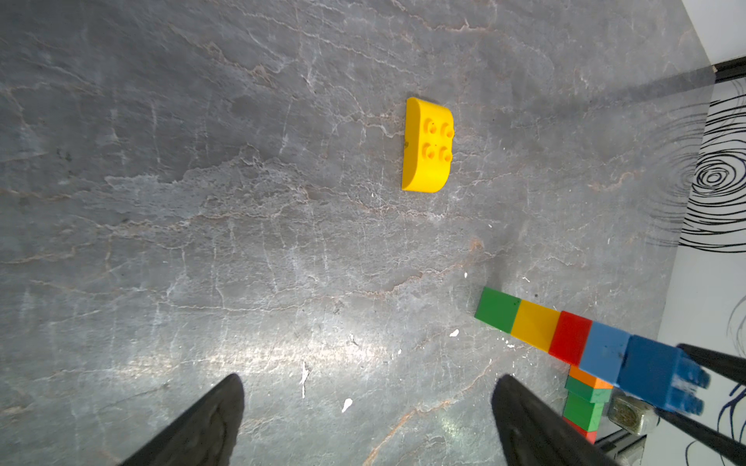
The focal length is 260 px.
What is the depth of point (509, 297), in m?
0.239
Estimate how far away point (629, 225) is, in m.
0.421
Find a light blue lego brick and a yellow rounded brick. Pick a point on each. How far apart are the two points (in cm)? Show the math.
Light blue lego brick: at (604, 352), depth: about 16.7 cm
Yellow rounded brick: at (428, 144), depth: about 18.5 cm
Offset across the image: about 17.1 cm
Depth offset = 18.5 - 16.7 = 1.8 cm
Straight-line distance = sqrt(offset across the image^2 + depth offset^2) = sqrt(17.1^2 + 1.8^2) = 17.2 cm
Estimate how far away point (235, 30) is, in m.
0.140
